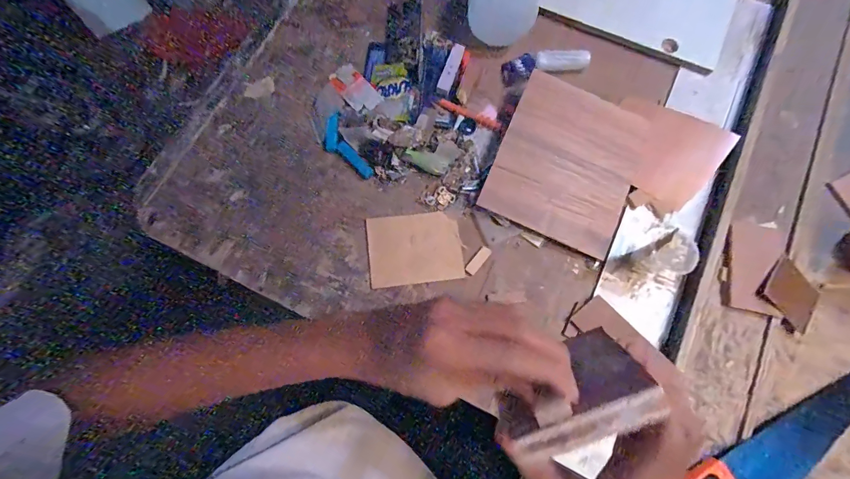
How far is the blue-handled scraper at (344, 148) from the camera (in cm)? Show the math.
Opposite edges: (329, 117), (367, 179)
Actual size ≈ 13.9 cm
Size in pixels = √((367 - 329)² + (179 - 117)²) = 73 px
Focal length ≈ 360 px
Distance from the camera = focal length × actual size / size in pixels = 360 × 13.9 / 73 = 68.5 cm
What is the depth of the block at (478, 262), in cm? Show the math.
Opposite edges: (488, 248), (467, 274)
Actual size ≈ 6.1 cm
Size in pixels = √((488 - 467)² + (274 - 248)²) = 33 px
Distance from the camera = focal length × actual size / size in pixels = 360 × 6.1 / 33 = 66.5 cm
